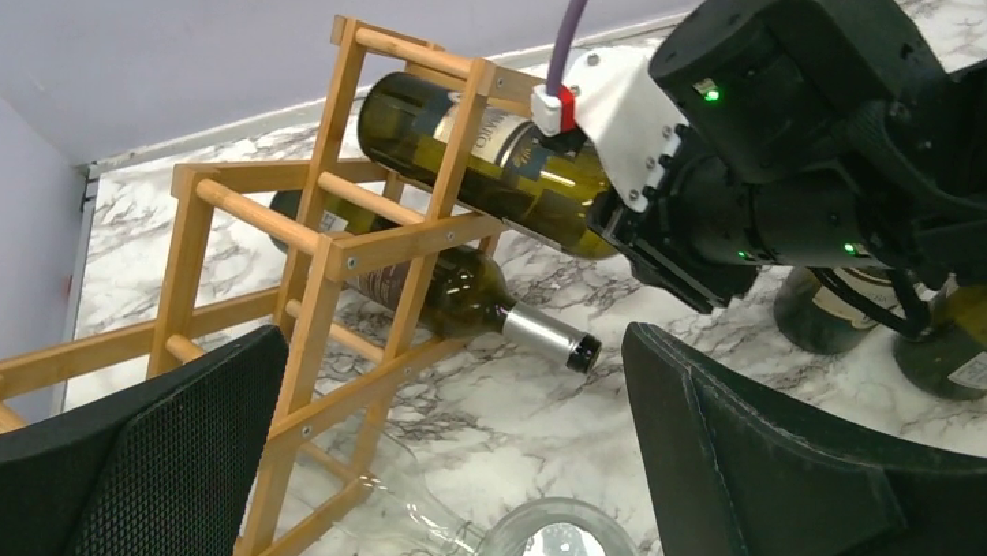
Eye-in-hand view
- Looking at the fingertips, which is closer: the wooden wine rack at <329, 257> or the wine bottle at <984, 350>?
- It's the wooden wine rack.
